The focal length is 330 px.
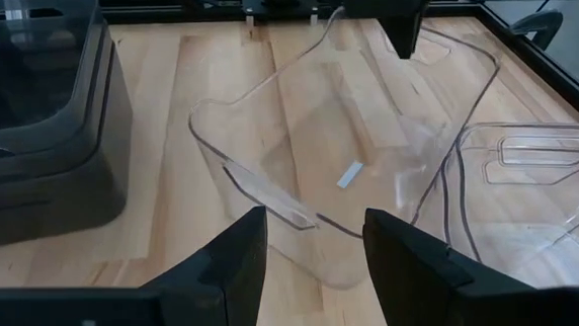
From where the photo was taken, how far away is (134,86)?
1.395 feet

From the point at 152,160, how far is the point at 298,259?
0.18 meters

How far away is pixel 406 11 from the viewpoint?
0.818ft

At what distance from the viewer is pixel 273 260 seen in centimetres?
27.7

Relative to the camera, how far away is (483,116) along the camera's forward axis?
16.43 inches

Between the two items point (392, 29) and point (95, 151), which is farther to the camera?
point (392, 29)

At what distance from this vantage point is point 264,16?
20.98 inches

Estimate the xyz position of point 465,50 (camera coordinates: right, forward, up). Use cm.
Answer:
(28.2, 52.5, 18.1)

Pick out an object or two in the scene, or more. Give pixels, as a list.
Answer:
- clear basket [341,170]

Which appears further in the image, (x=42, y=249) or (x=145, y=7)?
(x=145, y=7)

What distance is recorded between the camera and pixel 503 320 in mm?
49

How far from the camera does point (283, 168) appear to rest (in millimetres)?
344

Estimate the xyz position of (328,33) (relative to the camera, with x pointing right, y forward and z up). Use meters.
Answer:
(0.064, 0.535, 0.210)

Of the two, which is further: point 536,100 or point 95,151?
point 536,100

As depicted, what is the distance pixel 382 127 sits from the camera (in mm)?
395

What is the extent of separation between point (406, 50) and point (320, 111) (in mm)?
120

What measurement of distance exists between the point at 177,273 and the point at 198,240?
0.771ft

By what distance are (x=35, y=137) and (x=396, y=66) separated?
0.44 meters
